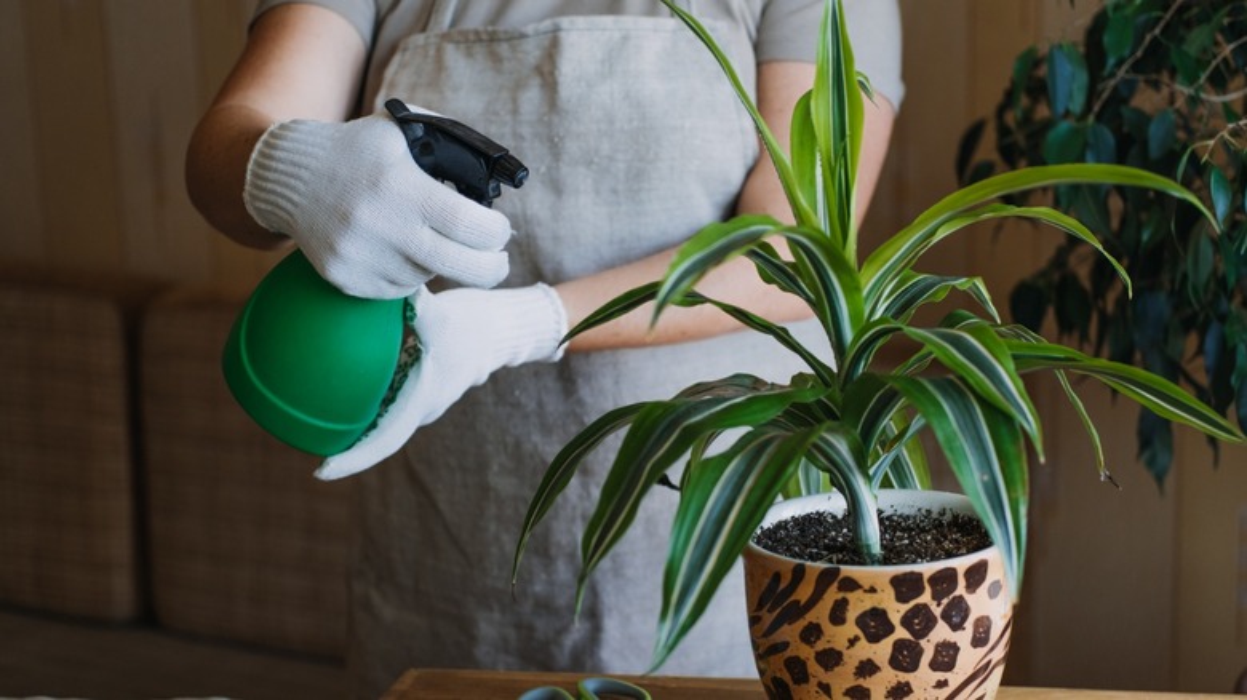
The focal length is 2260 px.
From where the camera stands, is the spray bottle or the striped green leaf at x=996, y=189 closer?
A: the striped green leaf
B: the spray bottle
A
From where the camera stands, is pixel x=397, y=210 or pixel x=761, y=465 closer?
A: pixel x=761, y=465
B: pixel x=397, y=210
A
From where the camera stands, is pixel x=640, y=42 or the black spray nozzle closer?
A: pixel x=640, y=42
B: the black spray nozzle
B
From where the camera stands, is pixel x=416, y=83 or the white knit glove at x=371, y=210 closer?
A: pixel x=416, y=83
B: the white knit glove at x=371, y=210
B
